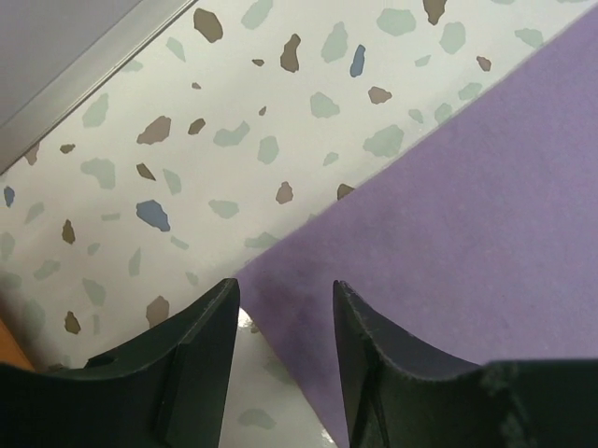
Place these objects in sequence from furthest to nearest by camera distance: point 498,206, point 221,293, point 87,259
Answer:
point 87,259, point 498,206, point 221,293

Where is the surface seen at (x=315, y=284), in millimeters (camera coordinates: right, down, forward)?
(5, 28, 180)

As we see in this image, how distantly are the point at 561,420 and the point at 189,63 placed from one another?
0.205 m

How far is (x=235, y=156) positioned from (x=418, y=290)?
0.112 meters

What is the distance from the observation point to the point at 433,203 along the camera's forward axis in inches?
6.87

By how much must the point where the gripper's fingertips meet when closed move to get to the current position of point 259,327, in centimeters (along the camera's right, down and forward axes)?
(-1.5, 2.6, 3.5)

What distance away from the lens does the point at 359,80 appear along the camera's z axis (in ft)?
0.588

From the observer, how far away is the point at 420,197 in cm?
17.5

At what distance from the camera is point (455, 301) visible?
173mm

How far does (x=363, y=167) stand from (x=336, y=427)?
128 millimetres

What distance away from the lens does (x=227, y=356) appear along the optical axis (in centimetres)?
12.2

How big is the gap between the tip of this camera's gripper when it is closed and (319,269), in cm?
3.5

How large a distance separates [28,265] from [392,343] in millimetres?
206

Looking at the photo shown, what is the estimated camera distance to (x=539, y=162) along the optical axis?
0.556ft

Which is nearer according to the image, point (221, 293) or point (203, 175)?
point (221, 293)

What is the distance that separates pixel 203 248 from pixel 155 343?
0.351ft

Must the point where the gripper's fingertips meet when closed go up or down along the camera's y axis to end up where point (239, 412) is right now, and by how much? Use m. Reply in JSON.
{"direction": "down", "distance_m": 0.069}

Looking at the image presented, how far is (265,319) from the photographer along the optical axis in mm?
183

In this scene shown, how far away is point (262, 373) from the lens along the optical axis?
0.182 metres

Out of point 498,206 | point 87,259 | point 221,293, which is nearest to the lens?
point 221,293

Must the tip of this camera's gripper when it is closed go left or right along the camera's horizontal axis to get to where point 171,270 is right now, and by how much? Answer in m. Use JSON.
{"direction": "left", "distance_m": 0.061}

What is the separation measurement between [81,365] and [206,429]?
13.7 cm

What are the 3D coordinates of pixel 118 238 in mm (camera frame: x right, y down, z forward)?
(-99, 6, 191)

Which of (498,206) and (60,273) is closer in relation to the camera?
(498,206)

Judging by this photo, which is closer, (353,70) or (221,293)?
(221,293)

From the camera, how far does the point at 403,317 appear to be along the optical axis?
0.175 meters

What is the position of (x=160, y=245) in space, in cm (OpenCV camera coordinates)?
(-7.5, 0.9, 18.9)
